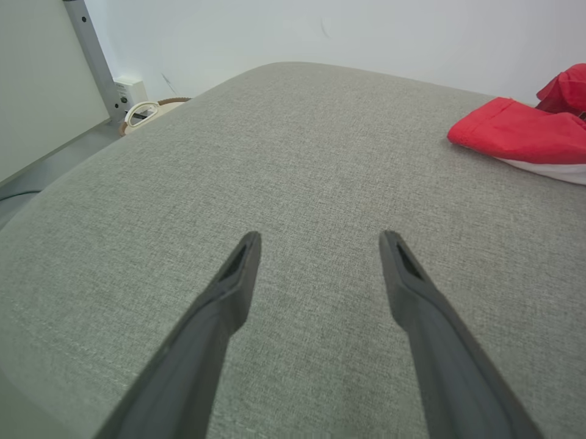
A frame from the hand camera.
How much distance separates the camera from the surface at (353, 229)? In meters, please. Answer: 0.185 meters
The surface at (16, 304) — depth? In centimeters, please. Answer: 17.7 centimeters
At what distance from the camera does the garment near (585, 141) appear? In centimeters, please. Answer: 18.4 centimeters
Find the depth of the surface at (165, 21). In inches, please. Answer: 27.8 inches
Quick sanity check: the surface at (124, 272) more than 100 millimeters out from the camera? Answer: yes
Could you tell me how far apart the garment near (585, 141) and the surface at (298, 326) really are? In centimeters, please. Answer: 23.2 centimeters
